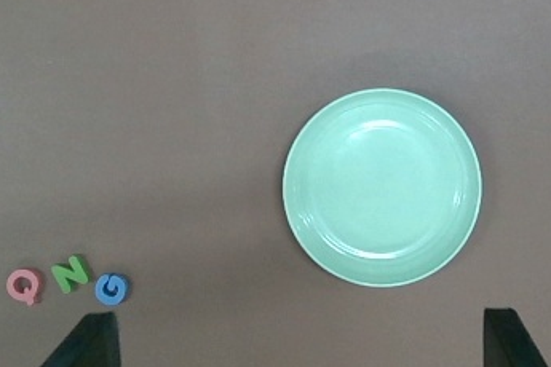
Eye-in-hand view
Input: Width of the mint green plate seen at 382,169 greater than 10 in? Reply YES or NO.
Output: NO
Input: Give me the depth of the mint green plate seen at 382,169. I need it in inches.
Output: 25.1 in
